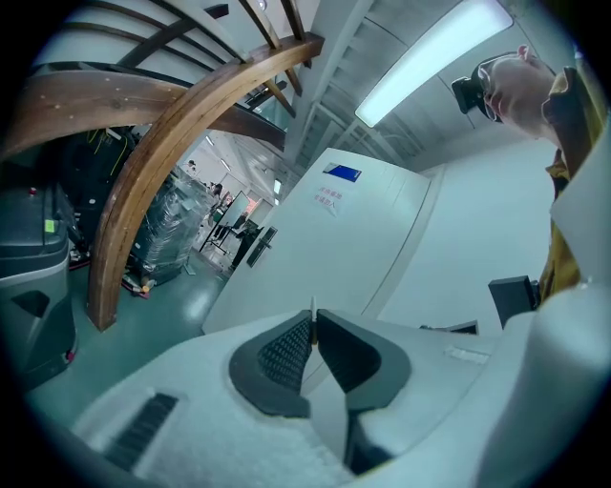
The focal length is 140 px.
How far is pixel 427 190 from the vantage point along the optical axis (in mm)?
751

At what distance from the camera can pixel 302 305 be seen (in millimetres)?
816

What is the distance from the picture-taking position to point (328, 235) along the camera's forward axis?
89.2 cm

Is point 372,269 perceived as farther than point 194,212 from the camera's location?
No

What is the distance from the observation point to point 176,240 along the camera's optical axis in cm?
101.8

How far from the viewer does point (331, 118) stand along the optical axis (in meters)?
1.14

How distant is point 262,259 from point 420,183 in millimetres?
1222

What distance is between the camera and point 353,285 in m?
0.76

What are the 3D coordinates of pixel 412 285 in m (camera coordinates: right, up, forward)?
(0.507, -0.208, 0.591)

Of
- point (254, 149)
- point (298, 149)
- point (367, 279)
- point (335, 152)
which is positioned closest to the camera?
point (367, 279)

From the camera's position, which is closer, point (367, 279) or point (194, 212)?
point (367, 279)

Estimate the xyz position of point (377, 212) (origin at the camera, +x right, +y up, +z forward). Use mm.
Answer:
(430, 189, 831)

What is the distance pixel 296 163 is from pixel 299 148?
543 mm

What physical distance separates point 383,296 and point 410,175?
821 millimetres

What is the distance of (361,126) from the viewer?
1016mm

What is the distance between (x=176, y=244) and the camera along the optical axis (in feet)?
3.41

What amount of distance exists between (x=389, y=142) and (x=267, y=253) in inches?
57.15
